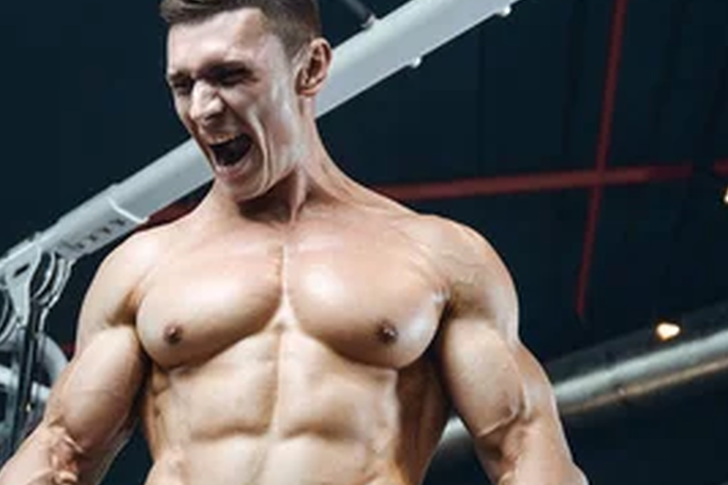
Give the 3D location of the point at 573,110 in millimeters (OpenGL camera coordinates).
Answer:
(872, 553, -4691)

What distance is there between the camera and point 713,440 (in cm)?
634

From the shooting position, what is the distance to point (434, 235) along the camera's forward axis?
67.9 inches

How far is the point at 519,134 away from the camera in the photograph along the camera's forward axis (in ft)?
15.8

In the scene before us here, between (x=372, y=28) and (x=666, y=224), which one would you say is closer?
(x=372, y=28)

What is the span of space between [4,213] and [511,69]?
2634 millimetres

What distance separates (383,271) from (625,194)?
3.86m

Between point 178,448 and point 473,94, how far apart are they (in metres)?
3.26

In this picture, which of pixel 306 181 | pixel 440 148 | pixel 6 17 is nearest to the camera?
pixel 306 181

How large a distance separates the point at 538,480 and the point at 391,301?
13.0 inches

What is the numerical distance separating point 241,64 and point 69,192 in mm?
3760

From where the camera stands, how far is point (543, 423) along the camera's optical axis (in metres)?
1.52

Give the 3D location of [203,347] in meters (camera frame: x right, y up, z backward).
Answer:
(-0.24, -0.16, -1.56)

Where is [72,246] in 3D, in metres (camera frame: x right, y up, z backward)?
(-1.06, -0.01, -3.71)

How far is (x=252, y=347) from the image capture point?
5.11 ft

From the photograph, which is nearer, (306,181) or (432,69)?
(306,181)

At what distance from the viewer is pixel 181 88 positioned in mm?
1605

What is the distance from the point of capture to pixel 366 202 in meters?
1.83

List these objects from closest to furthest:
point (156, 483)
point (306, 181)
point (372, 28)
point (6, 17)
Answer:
point (156, 483) < point (306, 181) < point (372, 28) < point (6, 17)

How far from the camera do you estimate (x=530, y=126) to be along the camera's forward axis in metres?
4.78

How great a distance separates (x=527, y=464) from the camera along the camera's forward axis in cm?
146

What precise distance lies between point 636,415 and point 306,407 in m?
4.28

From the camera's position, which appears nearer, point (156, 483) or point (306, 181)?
point (156, 483)
